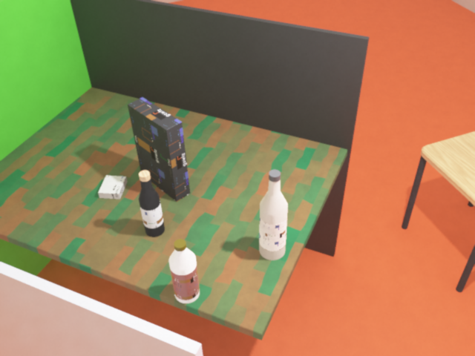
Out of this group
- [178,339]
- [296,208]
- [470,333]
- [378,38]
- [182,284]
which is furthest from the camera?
[378,38]

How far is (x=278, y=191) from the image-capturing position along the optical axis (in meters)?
1.327

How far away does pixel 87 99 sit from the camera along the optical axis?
84.21 inches

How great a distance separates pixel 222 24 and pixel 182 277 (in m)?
0.902

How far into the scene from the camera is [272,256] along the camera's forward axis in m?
1.458

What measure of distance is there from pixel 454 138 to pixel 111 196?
55.37 inches

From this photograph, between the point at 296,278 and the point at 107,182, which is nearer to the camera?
the point at 107,182

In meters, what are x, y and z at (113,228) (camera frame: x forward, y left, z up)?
(1.579, 0.384, -0.158)

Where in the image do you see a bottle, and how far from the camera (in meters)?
(150,207), 1.464 meters

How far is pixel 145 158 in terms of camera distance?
1.672 m

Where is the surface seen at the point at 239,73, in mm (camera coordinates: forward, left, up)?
(1838, -7, 378)

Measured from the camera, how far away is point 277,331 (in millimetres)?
1970

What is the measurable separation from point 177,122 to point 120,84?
2.424ft

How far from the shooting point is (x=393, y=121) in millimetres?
2995

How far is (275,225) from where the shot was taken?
1.372 metres

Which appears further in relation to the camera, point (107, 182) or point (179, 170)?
point (107, 182)

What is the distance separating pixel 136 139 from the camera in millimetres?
1653

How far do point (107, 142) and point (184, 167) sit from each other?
1.500 ft
